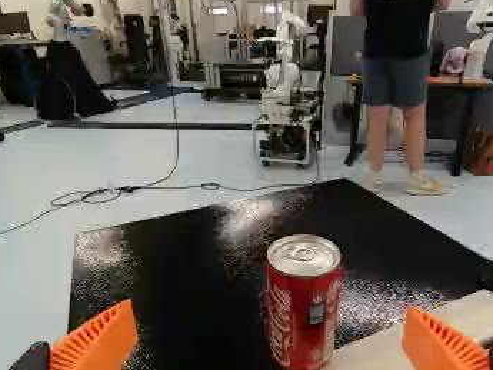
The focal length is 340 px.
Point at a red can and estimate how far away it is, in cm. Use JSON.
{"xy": [302, 307], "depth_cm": 24.4}
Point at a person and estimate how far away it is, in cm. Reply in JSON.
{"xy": [399, 7], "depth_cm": 202.5}
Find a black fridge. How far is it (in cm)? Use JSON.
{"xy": [187, 273], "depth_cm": 40.4}
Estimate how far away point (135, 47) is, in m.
7.04
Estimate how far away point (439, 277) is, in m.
0.39
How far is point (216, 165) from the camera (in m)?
3.18
